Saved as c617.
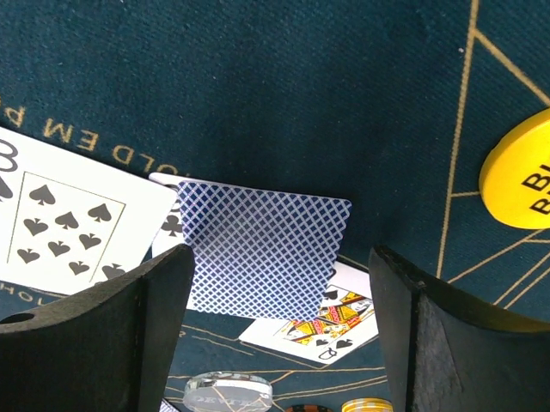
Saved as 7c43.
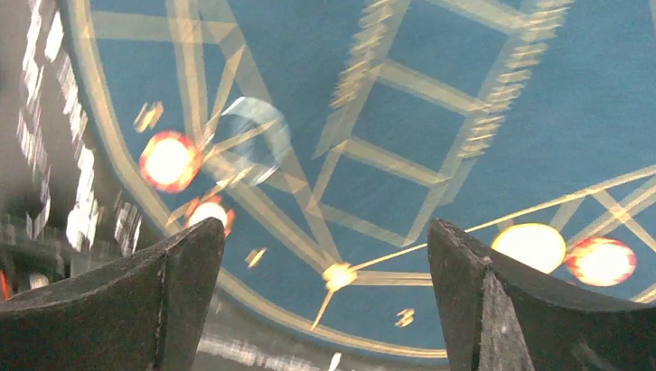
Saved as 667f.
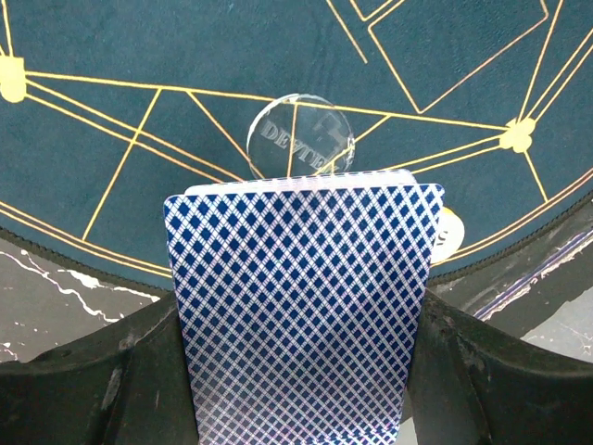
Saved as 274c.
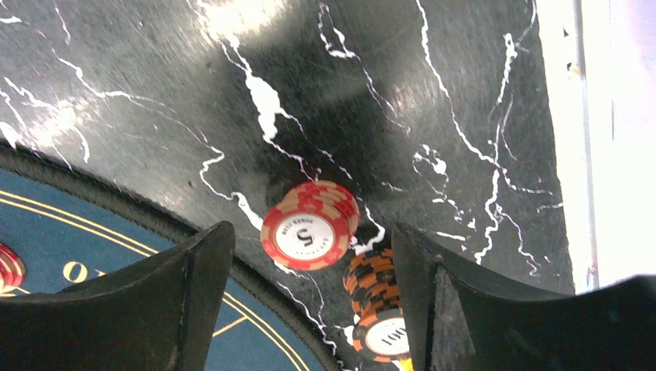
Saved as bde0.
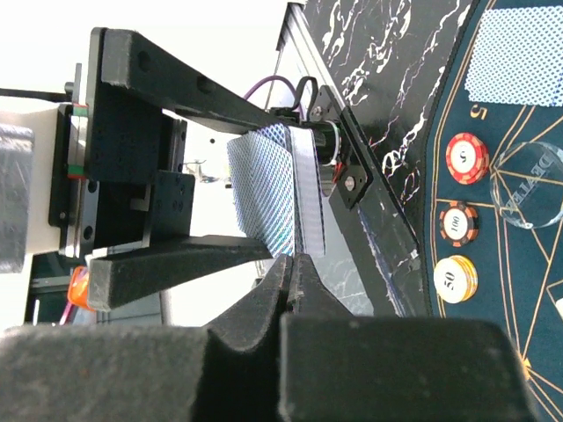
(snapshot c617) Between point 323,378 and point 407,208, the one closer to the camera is point 407,208.
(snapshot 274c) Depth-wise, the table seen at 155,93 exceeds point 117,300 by 7.0 cm.
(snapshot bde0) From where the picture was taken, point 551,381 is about 25.7 cm away.
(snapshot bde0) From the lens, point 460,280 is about 32.1 cm away.
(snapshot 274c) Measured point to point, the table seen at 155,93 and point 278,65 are 5.2 cm apart.
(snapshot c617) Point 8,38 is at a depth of 10.1 cm.
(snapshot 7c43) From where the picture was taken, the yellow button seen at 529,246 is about 31.6 cm away.
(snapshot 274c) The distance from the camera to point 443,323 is 8.6 cm.
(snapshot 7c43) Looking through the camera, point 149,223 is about 35.9 cm away.
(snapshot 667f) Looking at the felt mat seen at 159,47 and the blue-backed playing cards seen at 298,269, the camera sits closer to the blue-backed playing cards.
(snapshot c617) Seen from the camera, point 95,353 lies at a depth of 8.0 cm.
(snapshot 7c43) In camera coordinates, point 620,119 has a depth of 27.5 cm.
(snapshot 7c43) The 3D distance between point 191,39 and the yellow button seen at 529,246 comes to 31.3 cm.
